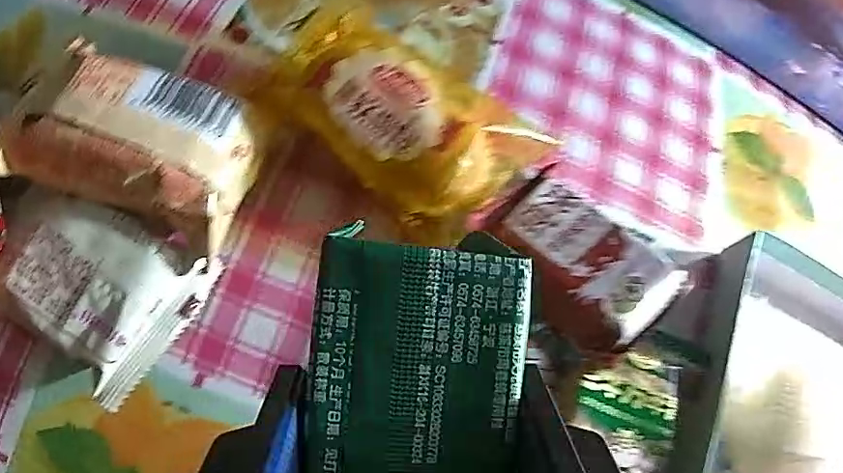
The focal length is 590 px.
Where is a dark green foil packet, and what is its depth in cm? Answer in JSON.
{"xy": [417, 331], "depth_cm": 10.5}
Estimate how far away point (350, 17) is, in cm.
19.6
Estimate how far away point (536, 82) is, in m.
0.264
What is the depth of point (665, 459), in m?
0.194
